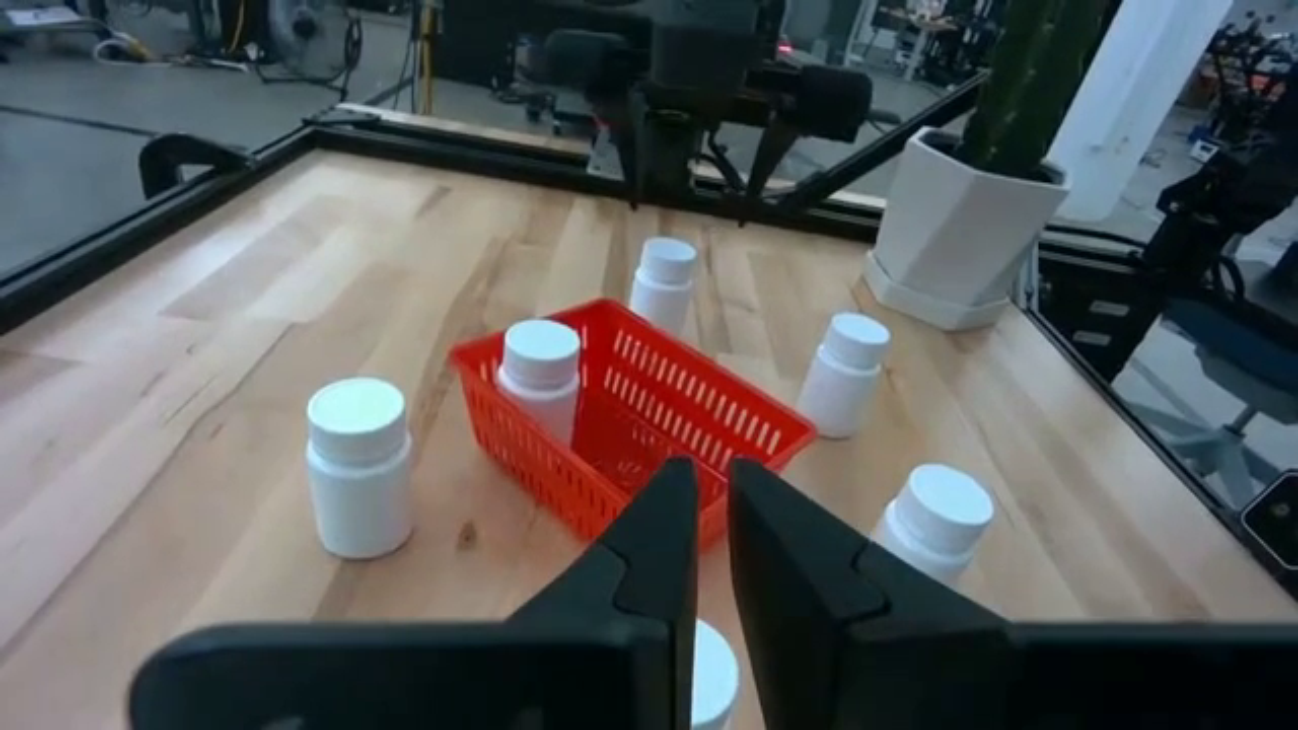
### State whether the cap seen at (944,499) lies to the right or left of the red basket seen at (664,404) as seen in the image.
right

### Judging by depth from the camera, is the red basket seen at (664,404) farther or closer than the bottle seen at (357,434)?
farther

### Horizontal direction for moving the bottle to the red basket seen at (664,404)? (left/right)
right

